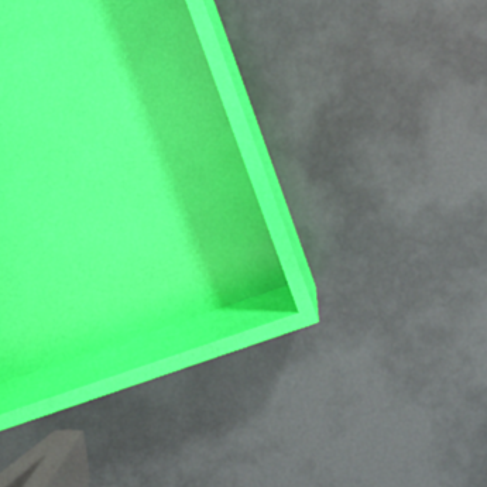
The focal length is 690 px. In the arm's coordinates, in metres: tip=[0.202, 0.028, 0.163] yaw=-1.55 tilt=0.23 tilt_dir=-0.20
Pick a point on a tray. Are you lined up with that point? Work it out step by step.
Tray: at (48, 146)
Where the gripper would land: (308, 224)
Offset right in the image ≈ -0.085 m
Offset up in the image ≈ 0.027 m
Image right, in the arm's axes = (cos(yaw), sin(yaw)) = (cos(-1.55), sin(-1.55)) = (0.021, -1.000)
Image up, in the arm's axes = (-sin(yaw), cos(yaw)) = (1.000, 0.021)
Move = offset right × image right + offset up × image up = -0.085 × (0.021, -1.000) + 0.027 × (1.000, 0.021) = (0.025, 0.086) m
New position = tip + move = (0.202, 0.028) + (0.025, 0.086) = (0.227, 0.114) m
Distance to move = √(0.025² + 0.086²) = 0.090 m
Lined up (within 0.02 m)? 0.090 ≥ 0.02, so no
